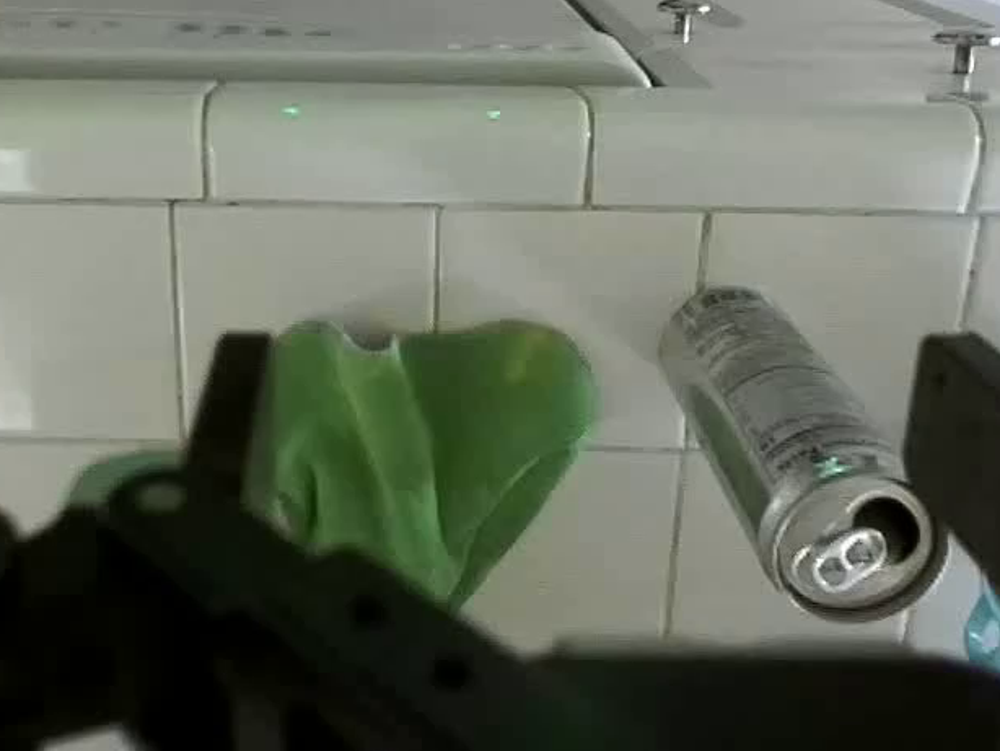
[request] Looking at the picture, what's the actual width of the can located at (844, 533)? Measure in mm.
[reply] 51 millimeters
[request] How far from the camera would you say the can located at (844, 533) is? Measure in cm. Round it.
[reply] 36 centimeters
